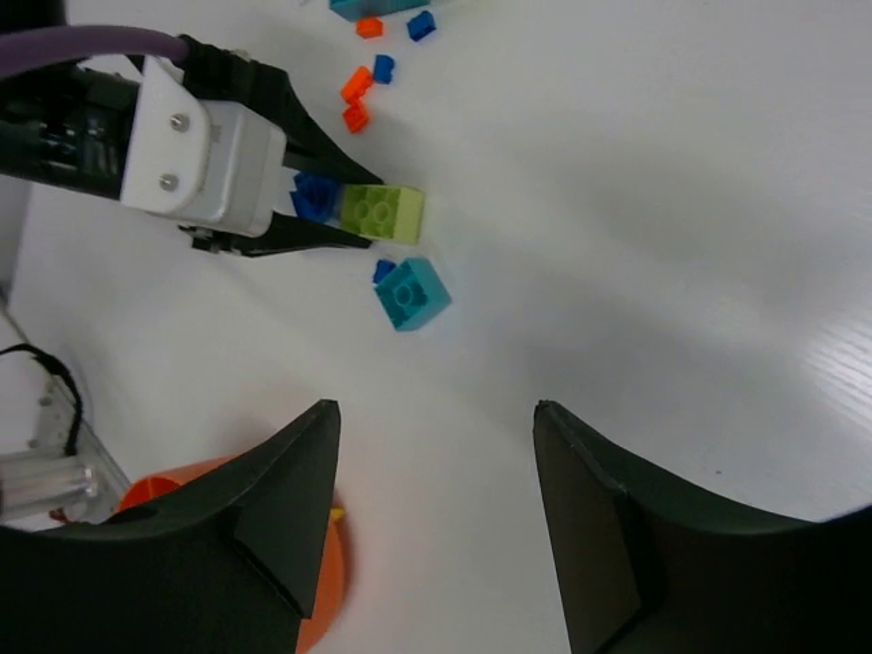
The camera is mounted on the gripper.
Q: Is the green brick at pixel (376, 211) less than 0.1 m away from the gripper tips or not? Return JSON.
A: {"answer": false}
